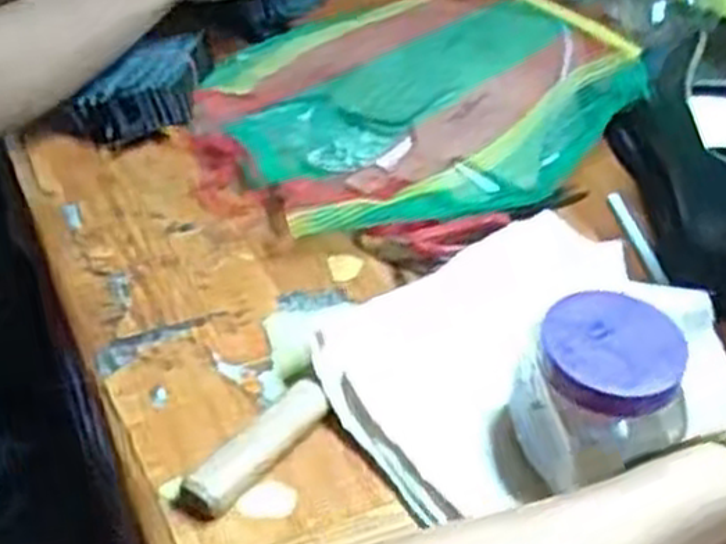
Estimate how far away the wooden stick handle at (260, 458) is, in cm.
50.6
